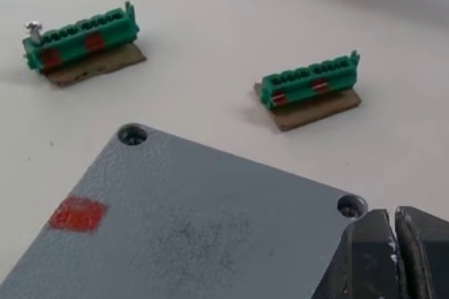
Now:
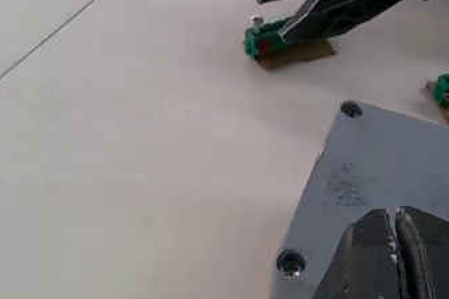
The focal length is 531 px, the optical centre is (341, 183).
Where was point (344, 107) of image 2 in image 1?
[124, 132]
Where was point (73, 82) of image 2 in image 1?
out of view
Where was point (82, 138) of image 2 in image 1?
out of view
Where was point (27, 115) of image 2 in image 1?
out of view
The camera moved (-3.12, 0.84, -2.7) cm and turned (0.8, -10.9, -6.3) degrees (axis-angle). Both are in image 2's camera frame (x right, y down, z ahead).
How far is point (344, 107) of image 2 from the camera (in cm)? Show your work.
Match in image 1: (124, 132)
Lens distortion: small
With the camera's turn undone = (124, 132) rotated by (-0.8, 10.9, 6.3) degrees = (241, 125)
Disparity in x = 241 − 344 = -103 px
Pixels from centre = 241 − 341 = -100 px
Depth = (focal length × move right − pixels from centre × move ahead) / disparity = (531 × (-3.12) − (-100) × (-2.7)) / (-103) = (-1656.72 − 270) / (-103) = -1926.72 / (-103) = 18.7 cm
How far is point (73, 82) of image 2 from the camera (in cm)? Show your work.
Match in image 1: out of view, so can't triangulate
Depth by eye ≈ 25.8 cm
